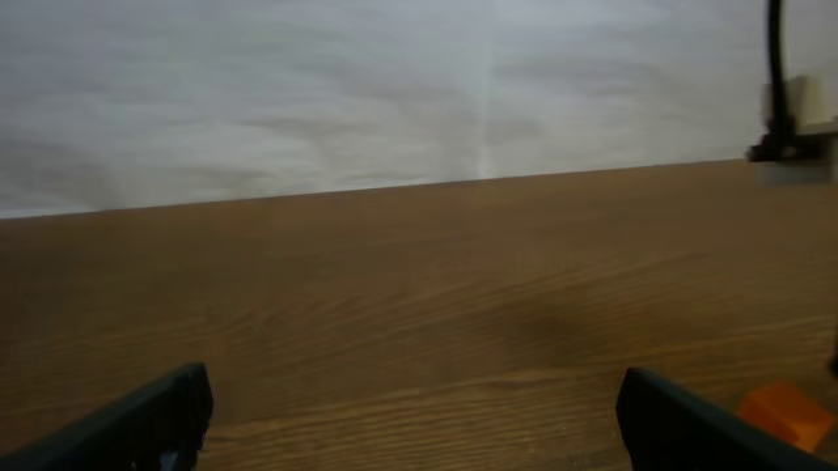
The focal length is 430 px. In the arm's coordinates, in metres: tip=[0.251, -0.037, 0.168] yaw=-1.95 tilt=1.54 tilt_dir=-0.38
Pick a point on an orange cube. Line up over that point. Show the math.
Orange cube: at (786, 412)
Where the gripper would land: below the image
Offset right in the image ≈ 0.193 m
Offset up in the image ≈ 0.095 m
Image right, in the arm's axes = (cos(yaw), sin(yaw)) = (cos(-1.95), sin(-1.95)) = (-0.370, -0.929)
Image up, in the arm's axes = (-sin(yaw), cos(yaw)) = (0.929, -0.370)
Move = offset right × image right + offset up × image up = 0.193 × (-0.370, -0.929) + 0.095 × (0.929, -0.370) = (0.017, -0.214) m
Goal = tip + move = (0.251, -0.037) + (0.017, -0.214) = (0.268, -0.251) m
Length of the move = √(0.017² + (-0.214)²) = 0.215 m
Lined up to begin with (within 0.02 m)? 0.215 ≥ 0.02, so no
